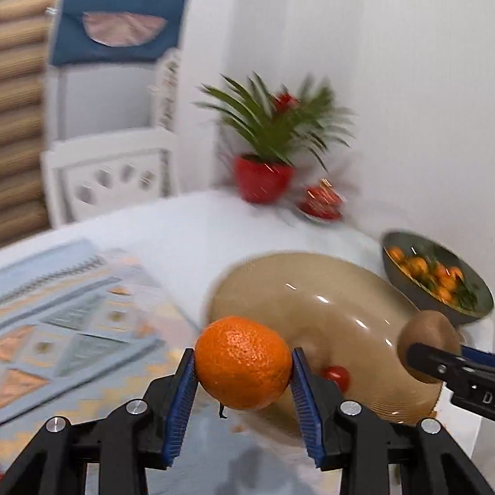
Which object, the cherry tomato at x=335, y=371 or the large orange at x=243, y=361, has more distance to the camera?
1. the cherry tomato 2. the large orange
Answer: 1
What distance separates the cherry tomato at x=335, y=371 from the large orange at x=243, y=361?
1. 31.1 inches 2. 7.6 inches 3. 15.4 inches 4. 62.8 inches
Answer: 2
Tell me how wide the large orange at x=243, y=361 is.
1. 0.3 inches 2. 0.6 inches 3. 1.6 inches 4. 0.9 inches
Answer: 3
What is the depth value of the red plant pot at x=263, y=183?
1. 15.6 inches 2. 24.8 inches
Answer: 2
